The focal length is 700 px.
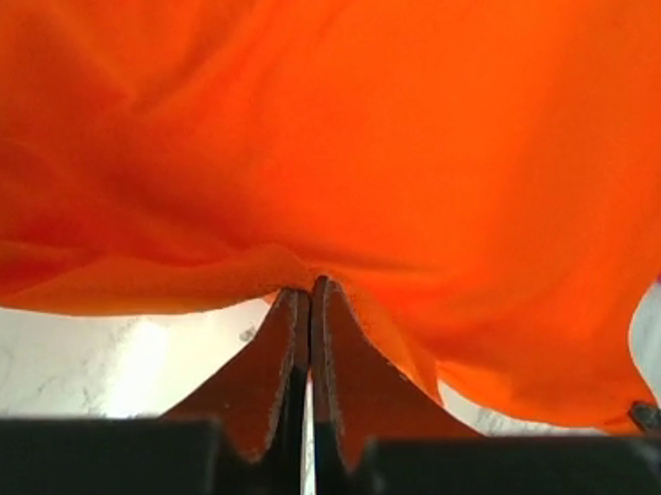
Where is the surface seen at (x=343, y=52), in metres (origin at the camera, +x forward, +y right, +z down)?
(0.302, 0.006, -0.086)

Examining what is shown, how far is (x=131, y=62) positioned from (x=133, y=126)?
0.021m

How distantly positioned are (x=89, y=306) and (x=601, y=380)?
419 mm

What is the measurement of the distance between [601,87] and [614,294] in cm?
16.9

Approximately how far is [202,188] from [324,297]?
0.141m

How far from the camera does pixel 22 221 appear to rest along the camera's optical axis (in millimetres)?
215

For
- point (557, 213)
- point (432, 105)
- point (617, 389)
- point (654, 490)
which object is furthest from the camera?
point (617, 389)

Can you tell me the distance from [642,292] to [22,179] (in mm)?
521

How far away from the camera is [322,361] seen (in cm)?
10.1

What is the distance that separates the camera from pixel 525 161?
0.432 meters

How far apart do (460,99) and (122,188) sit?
7.95 inches

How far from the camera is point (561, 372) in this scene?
49.2cm

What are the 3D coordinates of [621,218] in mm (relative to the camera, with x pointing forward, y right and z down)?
(546, 228, -23)

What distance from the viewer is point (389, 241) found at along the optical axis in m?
0.354

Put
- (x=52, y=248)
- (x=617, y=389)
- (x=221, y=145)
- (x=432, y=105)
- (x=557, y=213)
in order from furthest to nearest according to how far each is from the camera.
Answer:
1. (x=617, y=389)
2. (x=557, y=213)
3. (x=432, y=105)
4. (x=221, y=145)
5. (x=52, y=248)

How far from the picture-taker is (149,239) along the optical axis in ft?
0.830

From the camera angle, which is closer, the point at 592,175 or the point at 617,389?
the point at 592,175

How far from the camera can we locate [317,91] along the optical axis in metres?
0.296

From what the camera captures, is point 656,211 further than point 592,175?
Yes

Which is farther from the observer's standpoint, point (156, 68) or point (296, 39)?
point (296, 39)

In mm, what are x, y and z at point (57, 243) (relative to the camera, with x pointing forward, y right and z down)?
(226, -90, -2)

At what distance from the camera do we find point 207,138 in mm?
259

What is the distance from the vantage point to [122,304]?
236 millimetres
